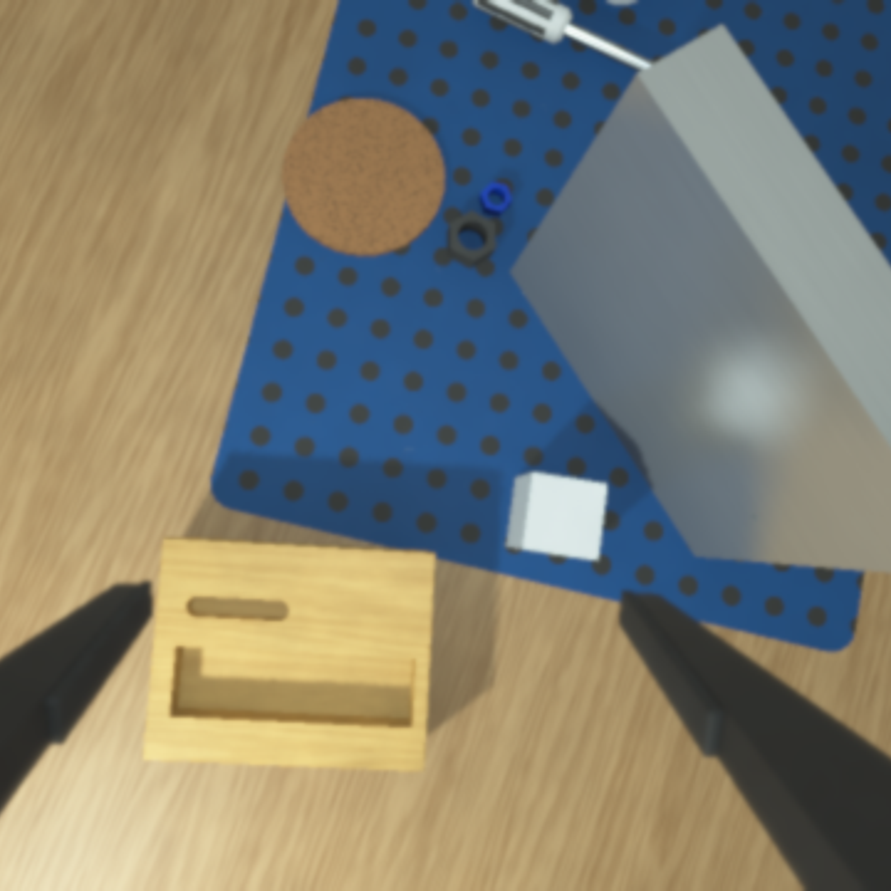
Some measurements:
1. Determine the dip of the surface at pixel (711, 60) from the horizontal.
0°
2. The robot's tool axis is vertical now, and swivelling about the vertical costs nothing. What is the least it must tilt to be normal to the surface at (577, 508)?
0°
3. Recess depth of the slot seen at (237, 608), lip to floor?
12 millimeters
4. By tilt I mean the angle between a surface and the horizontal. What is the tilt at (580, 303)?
90°
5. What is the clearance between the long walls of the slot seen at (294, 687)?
33 millimeters
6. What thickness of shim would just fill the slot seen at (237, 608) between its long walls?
10 millimeters
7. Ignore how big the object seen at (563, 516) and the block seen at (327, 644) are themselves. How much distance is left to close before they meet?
45 millimeters
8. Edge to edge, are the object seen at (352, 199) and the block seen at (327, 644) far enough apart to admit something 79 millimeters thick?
yep
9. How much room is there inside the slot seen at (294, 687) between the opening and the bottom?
19 millimeters
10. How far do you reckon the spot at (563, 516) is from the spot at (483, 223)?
170 millimeters
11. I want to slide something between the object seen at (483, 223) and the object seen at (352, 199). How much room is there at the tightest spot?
11 millimeters
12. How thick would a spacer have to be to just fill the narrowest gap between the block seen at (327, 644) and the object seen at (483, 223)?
164 millimeters
